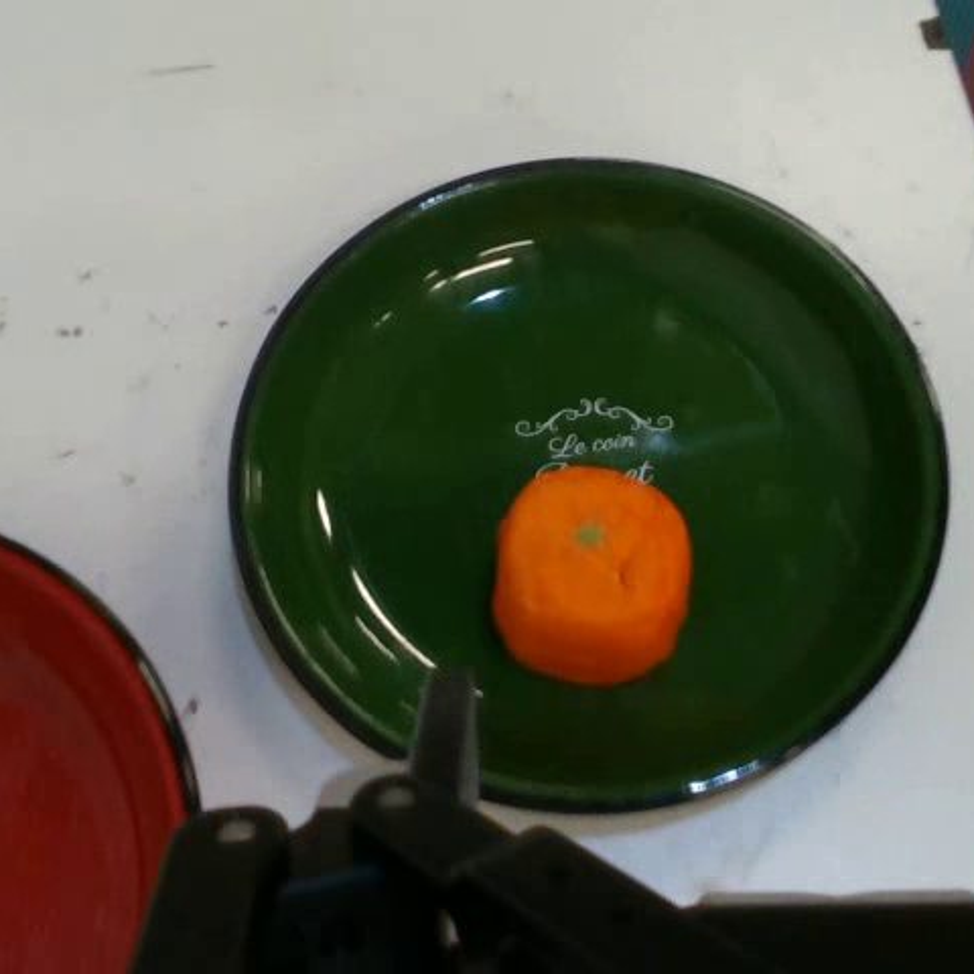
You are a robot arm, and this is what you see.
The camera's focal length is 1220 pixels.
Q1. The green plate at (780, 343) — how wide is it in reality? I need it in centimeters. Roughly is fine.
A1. Something like 22 centimeters.

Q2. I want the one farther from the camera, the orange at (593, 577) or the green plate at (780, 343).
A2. Probably the green plate.

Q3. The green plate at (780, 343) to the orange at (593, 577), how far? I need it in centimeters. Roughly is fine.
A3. Straight line: 13 centimeters.

